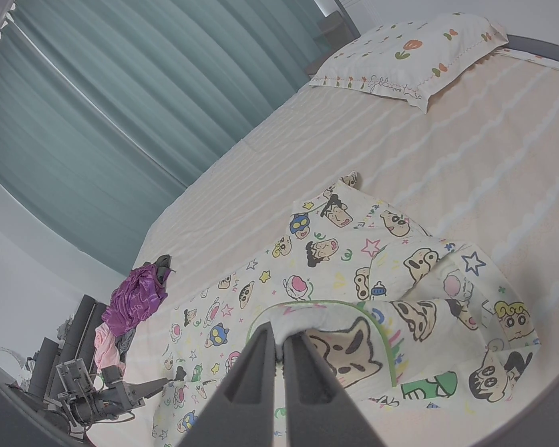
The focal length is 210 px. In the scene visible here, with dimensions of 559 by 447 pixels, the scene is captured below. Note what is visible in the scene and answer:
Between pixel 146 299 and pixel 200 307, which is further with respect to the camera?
pixel 146 299

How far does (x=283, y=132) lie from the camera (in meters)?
0.778

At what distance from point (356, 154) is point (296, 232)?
0.214 metres

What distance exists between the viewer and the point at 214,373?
0.981ft

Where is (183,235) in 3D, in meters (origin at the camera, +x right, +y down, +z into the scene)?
(-0.407, 0.055, 0.826)

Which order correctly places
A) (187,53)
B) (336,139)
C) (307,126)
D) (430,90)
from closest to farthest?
(430,90) → (336,139) → (307,126) → (187,53)

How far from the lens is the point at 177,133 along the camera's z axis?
136.1 cm

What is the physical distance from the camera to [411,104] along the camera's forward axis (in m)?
0.373

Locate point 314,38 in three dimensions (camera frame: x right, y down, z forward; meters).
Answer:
(0.259, -1.294, 1.129)

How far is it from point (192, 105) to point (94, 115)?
804 mm

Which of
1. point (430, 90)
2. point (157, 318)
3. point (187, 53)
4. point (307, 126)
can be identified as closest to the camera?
point (430, 90)

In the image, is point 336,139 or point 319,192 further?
point 336,139

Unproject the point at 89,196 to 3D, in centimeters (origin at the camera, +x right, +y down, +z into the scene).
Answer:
(-176.6, -24.1, 148.3)

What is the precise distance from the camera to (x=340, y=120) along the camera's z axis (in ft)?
1.754

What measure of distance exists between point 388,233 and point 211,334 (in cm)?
35.5

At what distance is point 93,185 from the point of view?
56.45 inches

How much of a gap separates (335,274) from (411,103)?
40.7cm

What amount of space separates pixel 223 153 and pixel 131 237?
4.325 ft

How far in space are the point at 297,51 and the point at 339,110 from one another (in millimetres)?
1057

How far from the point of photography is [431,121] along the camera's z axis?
1.042 feet

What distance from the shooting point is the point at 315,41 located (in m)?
1.159

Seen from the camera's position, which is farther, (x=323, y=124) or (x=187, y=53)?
(x=187, y=53)

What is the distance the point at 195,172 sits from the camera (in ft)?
5.155
